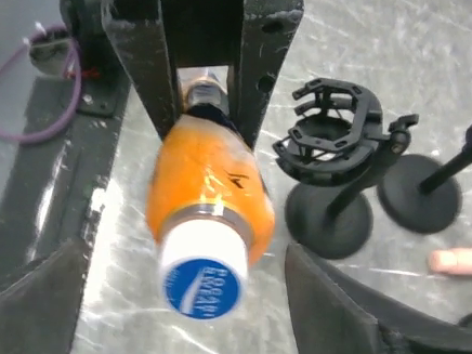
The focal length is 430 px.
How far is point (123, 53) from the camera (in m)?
0.163
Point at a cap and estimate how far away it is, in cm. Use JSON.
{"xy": [204, 253], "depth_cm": 13.2}
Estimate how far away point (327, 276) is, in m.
0.110
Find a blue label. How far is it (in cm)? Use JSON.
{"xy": [201, 288], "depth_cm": 13.6}
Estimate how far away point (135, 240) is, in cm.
50.4
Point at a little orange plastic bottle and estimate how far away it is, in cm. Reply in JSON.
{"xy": [211, 215], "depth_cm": 14.9}
